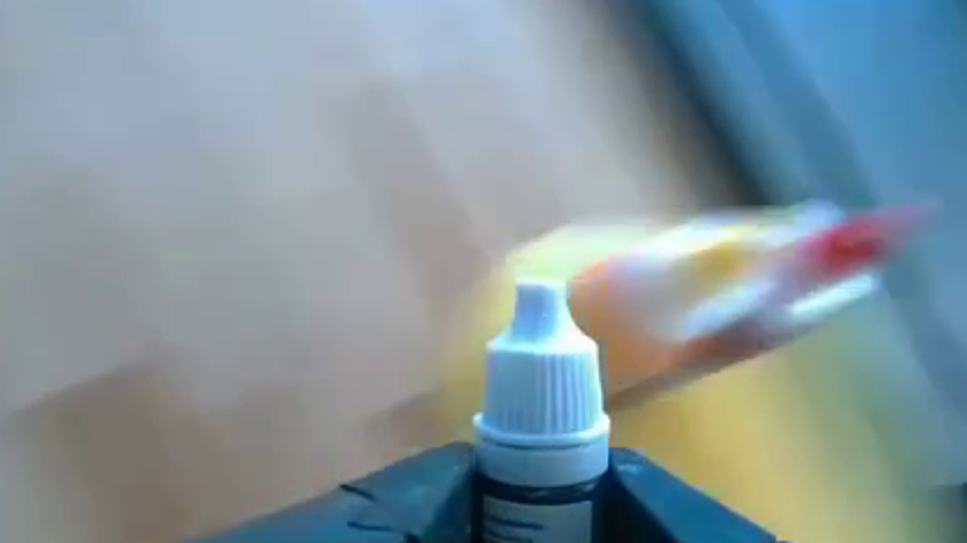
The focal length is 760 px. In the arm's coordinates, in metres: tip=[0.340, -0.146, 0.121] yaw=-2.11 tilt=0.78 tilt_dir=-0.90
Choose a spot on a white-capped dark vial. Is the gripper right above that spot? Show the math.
White-capped dark vial: pixel (541, 511)
Spot straight below the gripper: (548, 474)
Offset right in the image ≈ -0.007 m
Offset up in the image ≈ -0.008 m
Image right, in the arm's axes = (cos(yaw), sin(yaw)) = (cos(-2.11), sin(-2.11)) = (-0.513, -0.858)
Image up, in the arm's axes = (-sin(yaw), cos(yaw)) = (0.858, -0.513)
Move = offset right × image right + offset up × image up = -0.007 × (-0.513, -0.858) + (-0.008) × (0.858, -0.513) = (-0.003, 0.010) m
Target = tip + move = (0.340, -0.146) + (-0.003, 0.010) = (0.337, -0.136) m
Length of the move = √((-0.003)² + 0.010²) = 0.010 m
Lined up (within 0.02 m)? 0.010 < 0.02, so yes
